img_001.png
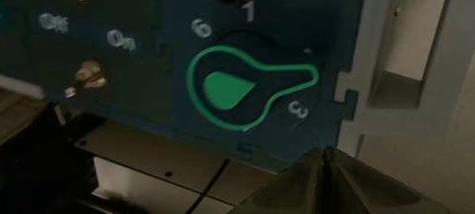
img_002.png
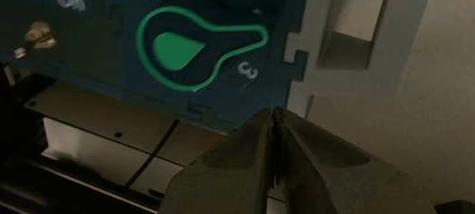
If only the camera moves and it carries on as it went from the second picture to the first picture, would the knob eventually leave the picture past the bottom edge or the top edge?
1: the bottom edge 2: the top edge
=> 1: the bottom edge
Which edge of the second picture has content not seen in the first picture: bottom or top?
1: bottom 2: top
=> 1: bottom
